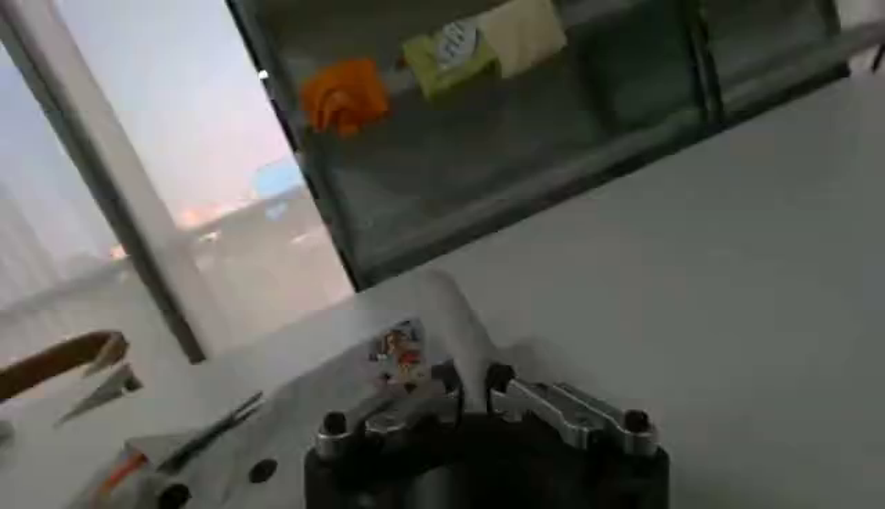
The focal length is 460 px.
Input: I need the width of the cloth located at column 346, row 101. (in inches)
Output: 7.2 in
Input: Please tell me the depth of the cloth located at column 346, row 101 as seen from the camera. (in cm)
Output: 101.8 cm
